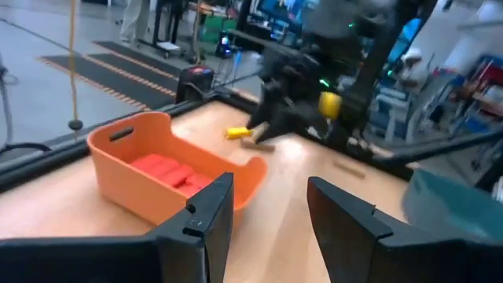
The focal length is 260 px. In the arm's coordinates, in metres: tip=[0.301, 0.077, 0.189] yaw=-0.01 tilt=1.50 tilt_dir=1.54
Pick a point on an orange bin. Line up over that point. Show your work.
Orange bin: pixel (138, 137)
Where the gripper would land: below the picture
Offset right in the picture ~ -0.153 m
Offset up in the picture ~ 0.260 m
Picture right, in the arm's axes = (cos(yaw), sin(yaw)) = (cos(-0.01), sin(-0.01)) = (1.000, -0.010)
Picture up, in the arm's axes = (-sin(yaw), cos(yaw)) = (0.010, 1.000)
Move = offset right * picture right + offset up * picture up = -0.153 * (1.000, -0.010) + 0.260 * (0.010, 1.000) = (-0.150, 0.262) m
Goal = tip + move = (0.301, 0.077) + (-0.150, 0.262) = (0.151, 0.339) m
Distance to move = sqrt((-0.150)**2 + 0.262**2) = 0.302 m
Already lined up (within 0.02 m)? 0.302 >= 0.02, so no
